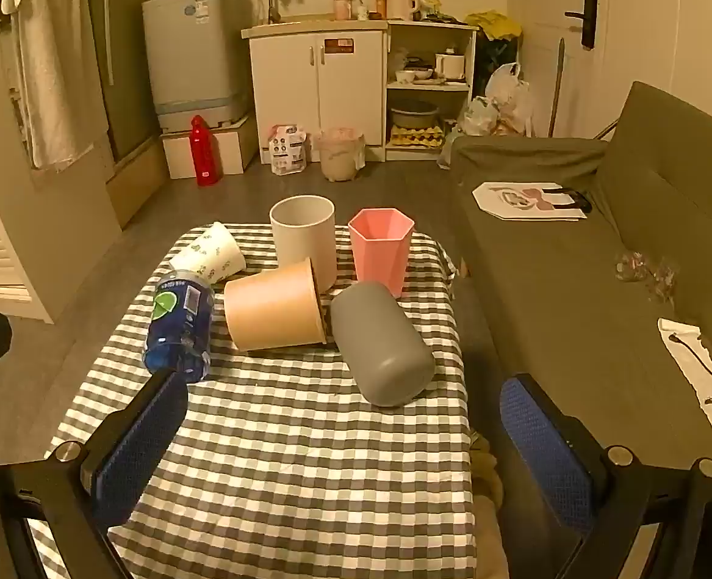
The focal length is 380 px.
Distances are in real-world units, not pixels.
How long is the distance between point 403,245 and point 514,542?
0.55 metres

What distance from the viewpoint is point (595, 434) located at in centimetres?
49.7

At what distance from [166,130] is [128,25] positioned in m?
0.66

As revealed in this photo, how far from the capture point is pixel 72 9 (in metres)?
0.80

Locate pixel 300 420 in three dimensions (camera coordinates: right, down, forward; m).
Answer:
(-0.049, 0.117, 0.320)

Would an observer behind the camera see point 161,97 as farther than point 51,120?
Yes

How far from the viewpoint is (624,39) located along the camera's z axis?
848 mm

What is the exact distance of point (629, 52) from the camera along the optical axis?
2.756ft

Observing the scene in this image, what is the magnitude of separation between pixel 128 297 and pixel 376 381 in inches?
48.04

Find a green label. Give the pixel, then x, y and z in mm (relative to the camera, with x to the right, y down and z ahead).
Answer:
(165, 302), at (-189, 15, 342)

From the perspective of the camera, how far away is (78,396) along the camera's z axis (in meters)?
0.32

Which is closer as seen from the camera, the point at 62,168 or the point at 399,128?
the point at 62,168

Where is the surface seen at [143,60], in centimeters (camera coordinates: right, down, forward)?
(-114.5, -121.7, 151.0)

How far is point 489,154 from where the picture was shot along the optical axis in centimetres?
107.3

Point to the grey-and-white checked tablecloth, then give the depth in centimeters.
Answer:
[298, 512], 25.4 centimeters

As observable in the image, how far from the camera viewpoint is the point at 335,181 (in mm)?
1851

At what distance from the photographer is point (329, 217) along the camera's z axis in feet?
1.28

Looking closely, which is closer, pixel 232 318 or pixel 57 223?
pixel 232 318

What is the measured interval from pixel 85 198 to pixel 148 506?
1.45m
